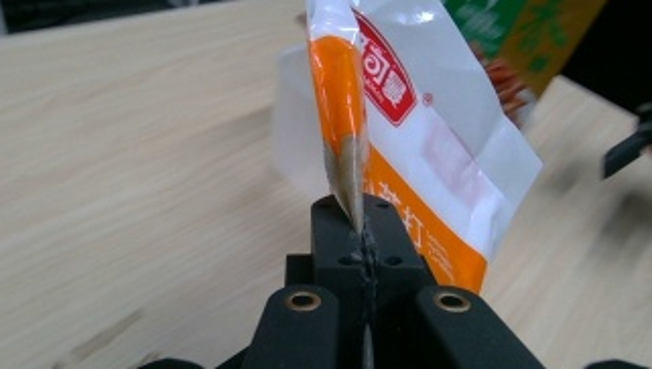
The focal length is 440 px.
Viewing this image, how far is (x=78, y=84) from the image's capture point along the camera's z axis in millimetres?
367

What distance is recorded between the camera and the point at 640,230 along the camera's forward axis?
419 mm

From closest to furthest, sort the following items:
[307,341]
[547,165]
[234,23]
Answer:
[307,341], [547,165], [234,23]

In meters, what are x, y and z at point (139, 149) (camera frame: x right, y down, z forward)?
(-0.143, -0.027, 0.332)

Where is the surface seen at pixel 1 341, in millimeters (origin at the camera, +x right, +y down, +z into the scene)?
(-165, 80, 213)

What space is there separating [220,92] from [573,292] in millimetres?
341

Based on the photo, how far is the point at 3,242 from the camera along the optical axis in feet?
0.82

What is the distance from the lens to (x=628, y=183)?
47.3 centimetres

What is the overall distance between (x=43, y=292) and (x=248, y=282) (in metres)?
0.12

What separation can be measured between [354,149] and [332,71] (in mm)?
19

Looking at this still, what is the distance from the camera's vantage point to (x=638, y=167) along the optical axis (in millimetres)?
504

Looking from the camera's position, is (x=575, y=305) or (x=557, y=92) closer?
(x=575, y=305)

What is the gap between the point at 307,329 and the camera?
64mm

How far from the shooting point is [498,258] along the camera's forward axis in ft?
1.13

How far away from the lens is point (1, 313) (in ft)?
0.73

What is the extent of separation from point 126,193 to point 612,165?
1.264 ft

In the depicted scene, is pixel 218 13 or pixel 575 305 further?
pixel 218 13

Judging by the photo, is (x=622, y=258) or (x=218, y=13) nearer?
(x=622, y=258)

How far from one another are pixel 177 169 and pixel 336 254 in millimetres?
270

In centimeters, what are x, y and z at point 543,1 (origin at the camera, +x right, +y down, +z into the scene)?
(15.5, -13.1, 32.4)

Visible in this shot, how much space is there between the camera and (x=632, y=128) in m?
0.57

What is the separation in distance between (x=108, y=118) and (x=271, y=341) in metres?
0.34

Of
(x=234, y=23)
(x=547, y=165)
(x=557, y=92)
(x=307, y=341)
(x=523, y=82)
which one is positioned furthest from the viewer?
(x=557, y=92)
